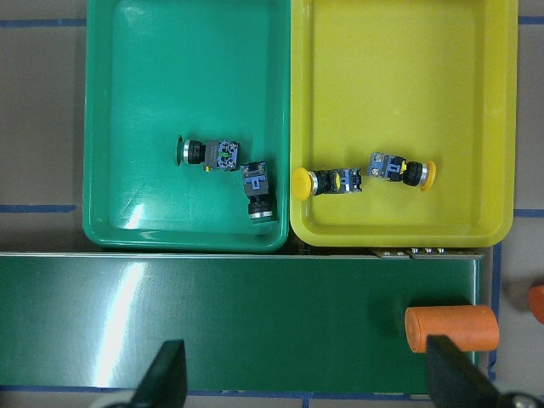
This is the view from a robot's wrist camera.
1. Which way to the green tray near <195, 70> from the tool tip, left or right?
left
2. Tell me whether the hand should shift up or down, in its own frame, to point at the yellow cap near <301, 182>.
up
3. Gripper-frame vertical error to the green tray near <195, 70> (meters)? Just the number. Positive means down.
-0.188
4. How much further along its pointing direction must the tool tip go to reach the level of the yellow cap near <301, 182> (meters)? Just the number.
0.295
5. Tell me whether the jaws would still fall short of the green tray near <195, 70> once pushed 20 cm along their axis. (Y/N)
Y
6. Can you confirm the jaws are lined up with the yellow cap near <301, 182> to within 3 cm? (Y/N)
N
